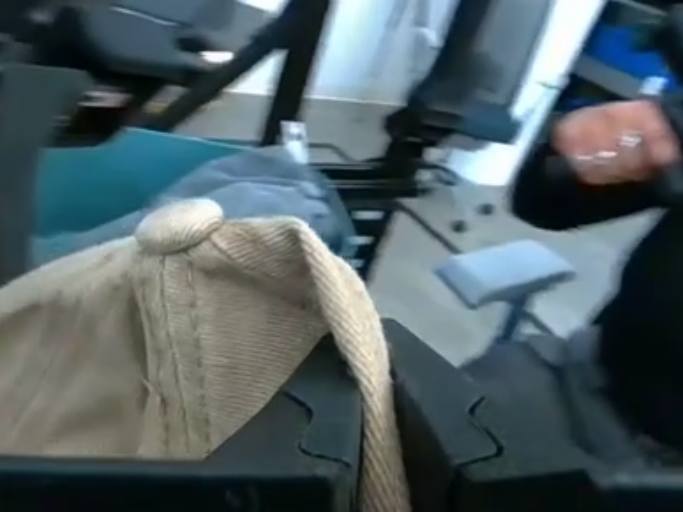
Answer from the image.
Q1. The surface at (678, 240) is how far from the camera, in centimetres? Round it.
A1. Approximately 70 cm

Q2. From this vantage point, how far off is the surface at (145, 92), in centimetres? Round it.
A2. Approximately 21 cm

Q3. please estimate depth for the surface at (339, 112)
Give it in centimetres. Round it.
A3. Approximately 365 cm

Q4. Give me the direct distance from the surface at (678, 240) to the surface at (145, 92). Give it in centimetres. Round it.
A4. Approximately 68 cm

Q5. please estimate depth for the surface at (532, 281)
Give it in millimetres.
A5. Approximately 929 mm

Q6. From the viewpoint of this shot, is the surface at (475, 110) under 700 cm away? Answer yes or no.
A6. Yes

